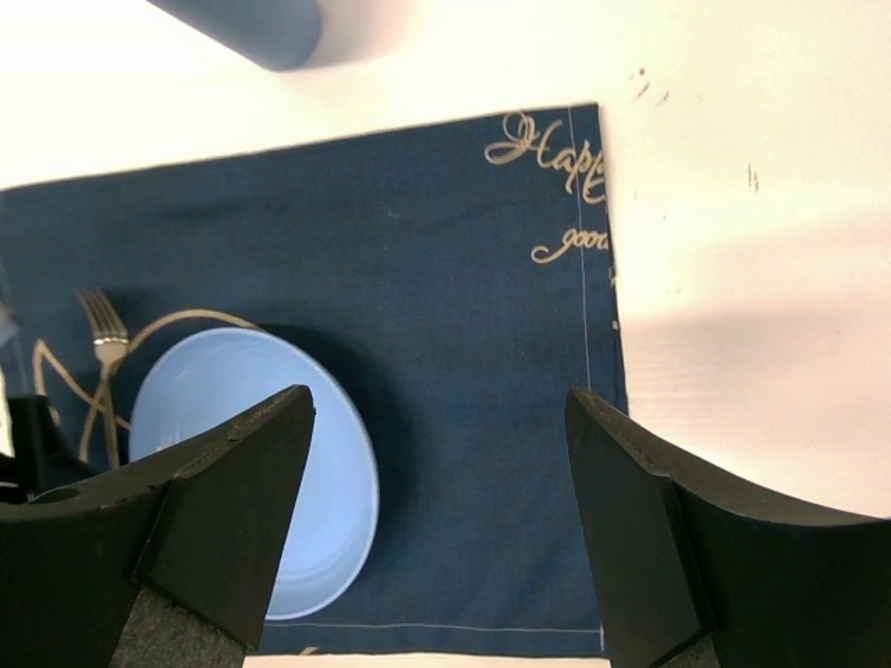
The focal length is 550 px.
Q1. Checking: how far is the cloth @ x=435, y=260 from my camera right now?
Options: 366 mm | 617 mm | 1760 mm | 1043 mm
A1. 366 mm

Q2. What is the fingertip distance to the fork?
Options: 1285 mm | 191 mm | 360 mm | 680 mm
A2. 360 mm

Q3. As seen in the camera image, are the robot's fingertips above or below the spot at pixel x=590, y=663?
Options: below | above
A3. above

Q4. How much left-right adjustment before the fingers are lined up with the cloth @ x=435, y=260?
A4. 11 mm to the left

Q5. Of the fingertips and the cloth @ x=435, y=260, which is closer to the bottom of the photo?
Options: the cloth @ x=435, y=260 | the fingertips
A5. the fingertips

